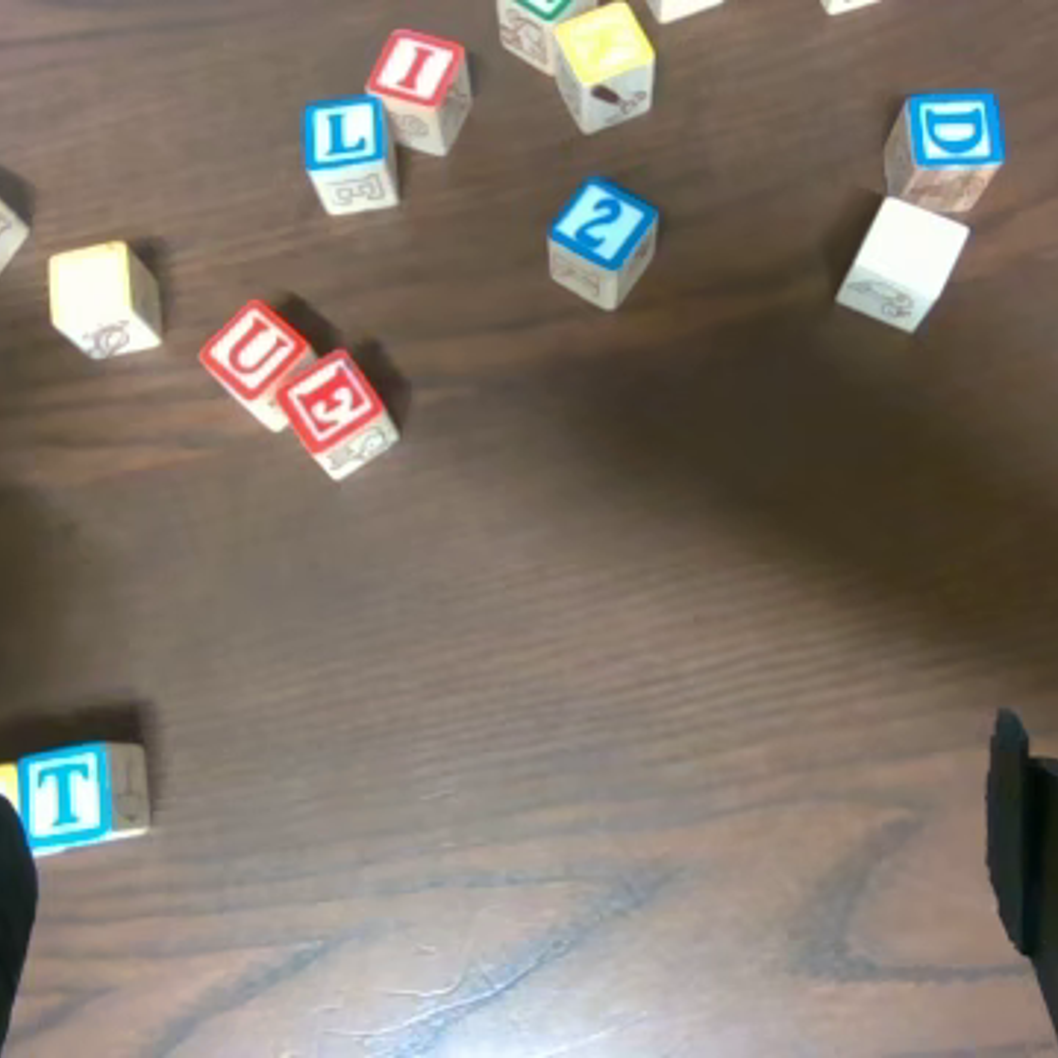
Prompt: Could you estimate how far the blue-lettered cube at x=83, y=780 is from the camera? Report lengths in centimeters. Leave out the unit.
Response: 30.5

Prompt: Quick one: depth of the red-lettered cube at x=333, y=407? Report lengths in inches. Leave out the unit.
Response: 13.0

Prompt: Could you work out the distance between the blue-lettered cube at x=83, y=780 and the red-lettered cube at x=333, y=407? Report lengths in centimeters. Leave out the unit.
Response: 14.6

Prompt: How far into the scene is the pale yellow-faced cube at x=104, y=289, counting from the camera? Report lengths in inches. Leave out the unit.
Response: 13.8

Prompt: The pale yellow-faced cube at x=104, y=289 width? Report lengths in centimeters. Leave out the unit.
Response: 3.9

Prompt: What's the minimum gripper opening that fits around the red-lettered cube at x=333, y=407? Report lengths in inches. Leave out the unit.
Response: 1.2

